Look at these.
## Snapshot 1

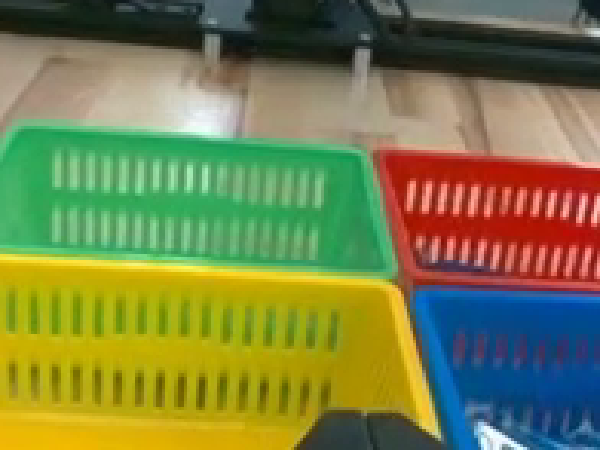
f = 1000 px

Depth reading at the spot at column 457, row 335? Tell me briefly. About 32.8cm.
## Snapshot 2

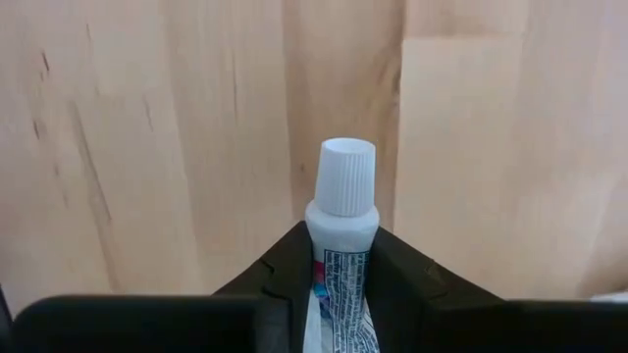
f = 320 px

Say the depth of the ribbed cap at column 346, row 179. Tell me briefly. Around 8.5cm.
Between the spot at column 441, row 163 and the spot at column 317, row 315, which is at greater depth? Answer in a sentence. The spot at column 441, row 163 is further.
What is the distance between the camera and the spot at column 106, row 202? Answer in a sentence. It's roughly 14.6cm from the lens.
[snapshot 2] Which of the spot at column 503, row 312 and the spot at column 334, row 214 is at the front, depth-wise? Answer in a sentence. The spot at column 503, row 312 is closer.
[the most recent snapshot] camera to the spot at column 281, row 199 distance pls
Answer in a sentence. It's roughly 14.2cm from the lens.
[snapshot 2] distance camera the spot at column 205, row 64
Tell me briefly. Approximately 12.7cm.
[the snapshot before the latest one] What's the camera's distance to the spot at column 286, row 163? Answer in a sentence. I'd say 42.7cm.
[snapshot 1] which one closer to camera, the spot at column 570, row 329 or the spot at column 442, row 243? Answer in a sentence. Pretty sure it's the spot at column 570, row 329.
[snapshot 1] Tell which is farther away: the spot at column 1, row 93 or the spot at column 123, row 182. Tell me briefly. The spot at column 1, row 93, by depth.
